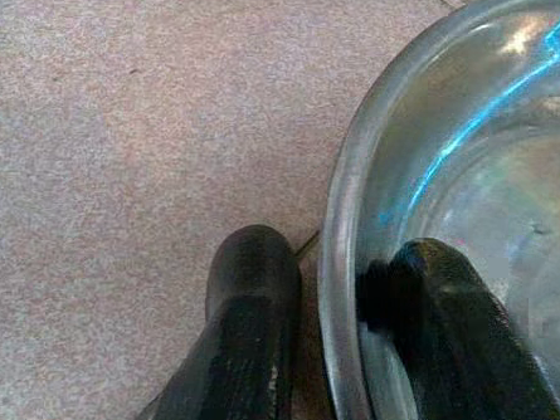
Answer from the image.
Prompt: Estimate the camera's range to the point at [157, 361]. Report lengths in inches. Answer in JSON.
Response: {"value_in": 3.9}

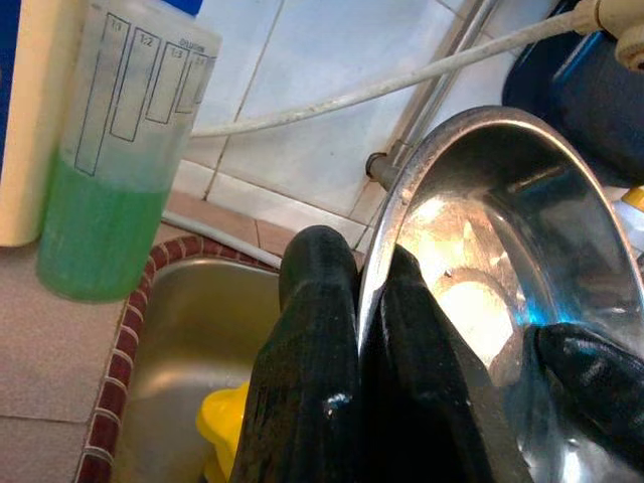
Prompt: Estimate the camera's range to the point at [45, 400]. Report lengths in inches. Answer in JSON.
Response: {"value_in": 7.5}

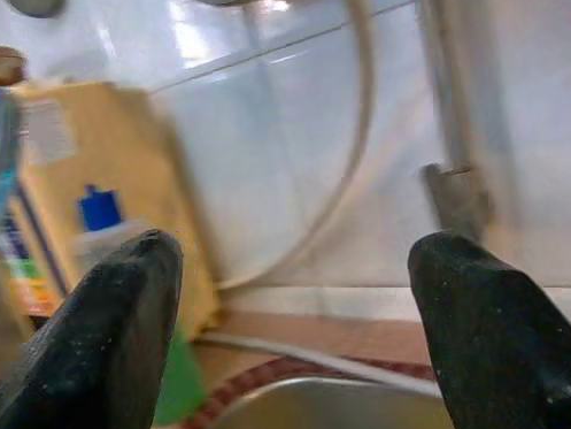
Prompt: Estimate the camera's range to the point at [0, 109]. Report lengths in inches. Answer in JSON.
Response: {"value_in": 5.8}

